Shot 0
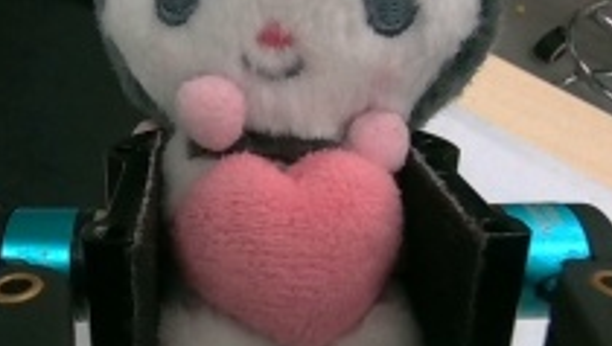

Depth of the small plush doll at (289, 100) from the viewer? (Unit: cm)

8.8

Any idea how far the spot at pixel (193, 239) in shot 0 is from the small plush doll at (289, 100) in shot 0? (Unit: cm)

2.3

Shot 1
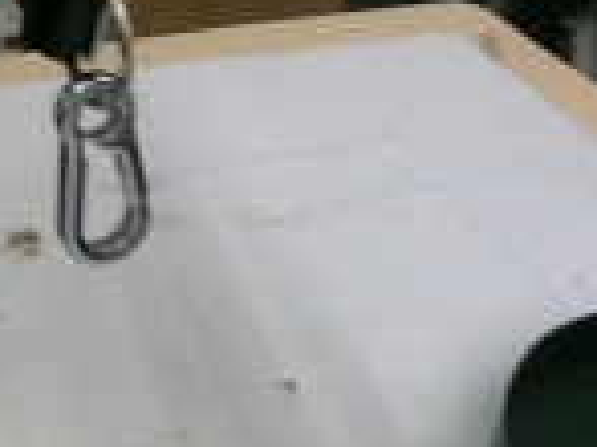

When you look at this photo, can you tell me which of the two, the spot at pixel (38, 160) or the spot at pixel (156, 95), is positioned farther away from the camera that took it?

spot at pixel (156, 95)

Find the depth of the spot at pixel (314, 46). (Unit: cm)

67.5

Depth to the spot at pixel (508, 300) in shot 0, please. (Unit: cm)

7.9

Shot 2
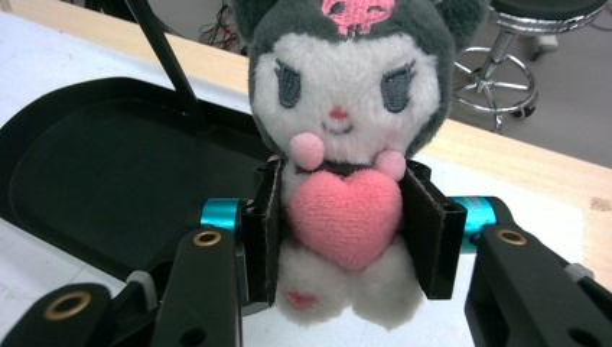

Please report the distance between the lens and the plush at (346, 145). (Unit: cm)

8.8

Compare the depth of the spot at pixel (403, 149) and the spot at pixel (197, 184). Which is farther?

spot at pixel (197, 184)

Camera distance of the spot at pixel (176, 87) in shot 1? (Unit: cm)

57.1

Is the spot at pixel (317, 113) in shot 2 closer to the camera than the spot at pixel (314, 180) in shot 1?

yes

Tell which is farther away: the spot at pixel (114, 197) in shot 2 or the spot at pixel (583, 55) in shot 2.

spot at pixel (583, 55) in shot 2

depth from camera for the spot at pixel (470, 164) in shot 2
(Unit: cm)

29.5

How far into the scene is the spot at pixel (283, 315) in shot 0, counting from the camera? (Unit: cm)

8.5

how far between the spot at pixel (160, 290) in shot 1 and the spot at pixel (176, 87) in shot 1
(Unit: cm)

20.7

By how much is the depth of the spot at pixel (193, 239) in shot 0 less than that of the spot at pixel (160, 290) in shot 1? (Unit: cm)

31.7

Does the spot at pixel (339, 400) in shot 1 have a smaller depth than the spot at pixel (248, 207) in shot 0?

no

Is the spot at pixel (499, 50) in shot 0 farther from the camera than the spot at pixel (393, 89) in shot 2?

yes

